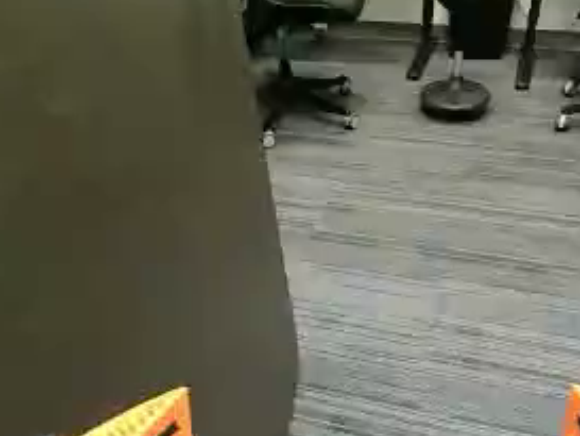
the point at [130, 22] depth ... 0.46 m
nearer of the point at [538, 86] and the point at [168, 420] ... the point at [168, 420]
sensor-to-point at [3, 392] distance ... 0.30 m
3D distance between the point at [353, 300] and the point at [3, 392] ... 1.19 m
d(the point at [362, 62], the point at [130, 22]) ... 2.60 m
